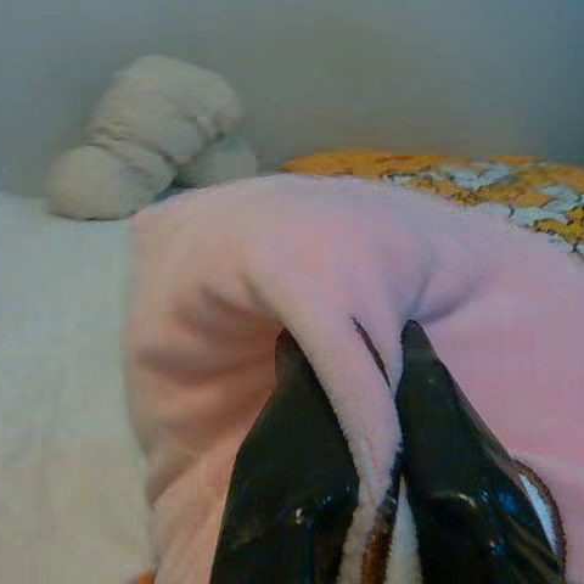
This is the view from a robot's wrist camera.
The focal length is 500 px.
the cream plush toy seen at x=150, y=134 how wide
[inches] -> 9.4 inches
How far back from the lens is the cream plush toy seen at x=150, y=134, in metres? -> 0.943 metres
